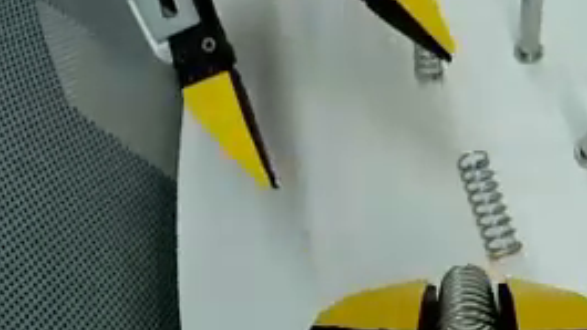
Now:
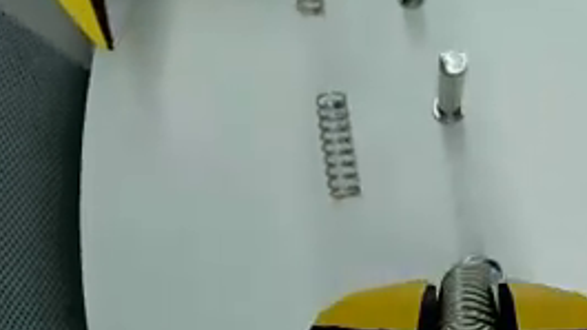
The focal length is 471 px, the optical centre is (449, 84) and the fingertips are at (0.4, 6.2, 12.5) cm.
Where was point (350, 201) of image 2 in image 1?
[509, 259]
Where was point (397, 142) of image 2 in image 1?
[545, 192]
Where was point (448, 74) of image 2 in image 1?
out of view
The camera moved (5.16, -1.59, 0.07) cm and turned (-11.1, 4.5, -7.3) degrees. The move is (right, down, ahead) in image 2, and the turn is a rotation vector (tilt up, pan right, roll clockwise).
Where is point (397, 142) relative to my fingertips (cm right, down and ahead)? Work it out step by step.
Same point in image 1: (545, 192)
Lens distortion: small
With the camera's turn undone = (545, 192) rotated by (11.1, -4.5, 7.3) degrees = (497, 107)
Shift in x = 497 - 397 = 100 px
Pixels from centre = 497 - 449 = 48 px
Depth = (focal length * move right - pixels from centre * move ahead) / shift = (471 * 5.16 - 48 * 0.07) / 100 = (2430.36 - 3.36) / 100 = 2427 / 100 = 24.3 cm
Right of the camera = (x - centre x) * depth / focal length = (397 - 449) * 24.3 / 471 = -2.7 cm
Down from the camera = (y - centre y) * depth / focal length = (142 - 84) * 24.3 / 471 = 3.0 cm
From the fingertips = (right, down, depth) - fingertips = (-2.7, 3.0, 24.3) - (0.4, 6.2, 12.5) = (-3.1, -3.2, 11.8) cm
Between the fingers? no
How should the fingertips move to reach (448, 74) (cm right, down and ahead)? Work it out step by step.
Same point in image 1: out of view, so can't triangulate
Estimated depth ~ 18.7 cm
Right of the camera = (x - centre x) * depth / focal length = (448 - 449) * 18.7 / 471 = 0.0 cm
Down from the camera = (y - centre y) * depth / focal length = (74 - 84) * 18.7 / 471 = -0.4 cm
From the fingertips = (right, down, depth) - fingertips = (0.0, -0.4, 18.7) - (0.4, 6.2, 12.5) = (-0.4, -6.6, 6.2) cm
Between the fingers? no
